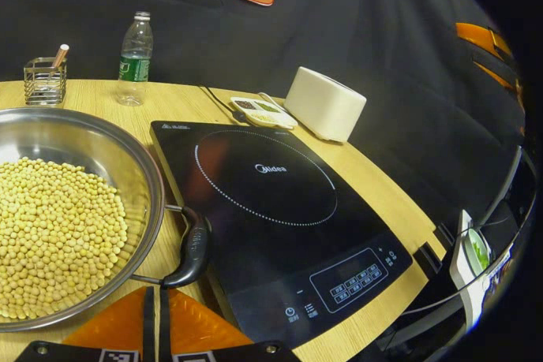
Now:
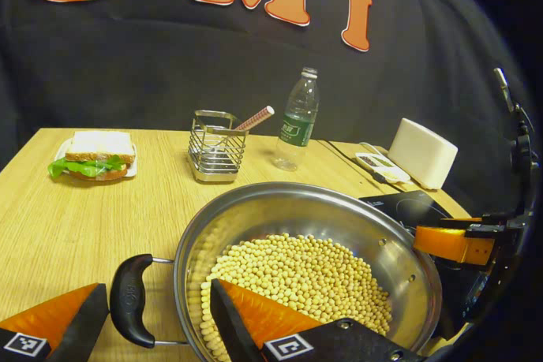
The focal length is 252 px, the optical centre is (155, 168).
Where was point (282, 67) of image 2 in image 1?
[162, 20]
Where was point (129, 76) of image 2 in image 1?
[17, 39]
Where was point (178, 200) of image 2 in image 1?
hidden
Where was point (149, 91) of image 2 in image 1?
[33, 51]
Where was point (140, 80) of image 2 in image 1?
[26, 42]
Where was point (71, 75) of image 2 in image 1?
out of view
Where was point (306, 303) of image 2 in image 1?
[24, 196]
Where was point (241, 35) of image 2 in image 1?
out of view
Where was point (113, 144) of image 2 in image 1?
out of view
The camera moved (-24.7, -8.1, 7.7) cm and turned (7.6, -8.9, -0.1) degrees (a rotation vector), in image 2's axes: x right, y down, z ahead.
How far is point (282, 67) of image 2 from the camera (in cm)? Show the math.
In image 1: (162, 20)
Lens distortion: too large to triangulate
Estimated depth ≈ 60.8 cm
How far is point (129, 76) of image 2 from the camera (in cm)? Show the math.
In image 1: (17, 39)
Lens distortion: too large to triangulate
Estimated depth ≈ 61.6 cm
